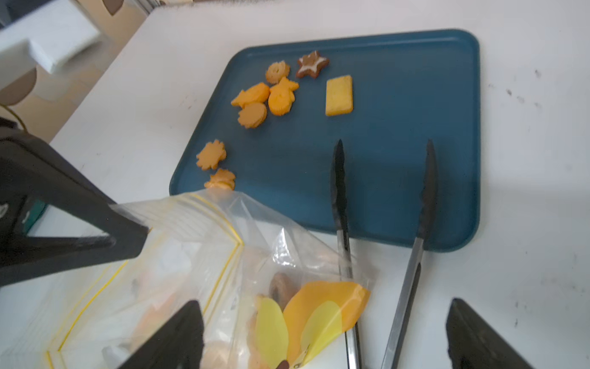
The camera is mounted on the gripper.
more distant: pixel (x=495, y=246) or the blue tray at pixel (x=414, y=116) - the blue tray at pixel (x=414, y=116)
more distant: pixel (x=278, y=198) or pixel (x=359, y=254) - pixel (x=278, y=198)
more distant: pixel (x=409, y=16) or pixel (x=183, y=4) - pixel (x=183, y=4)
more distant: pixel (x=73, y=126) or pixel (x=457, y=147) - pixel (x=73, y=126)
